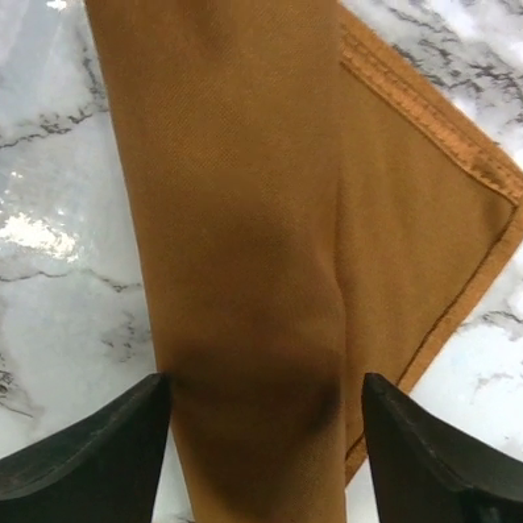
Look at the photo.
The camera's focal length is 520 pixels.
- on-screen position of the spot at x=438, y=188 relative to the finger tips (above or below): above
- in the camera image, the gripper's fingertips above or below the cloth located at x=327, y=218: below
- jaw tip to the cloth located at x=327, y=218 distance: 0.052 meters
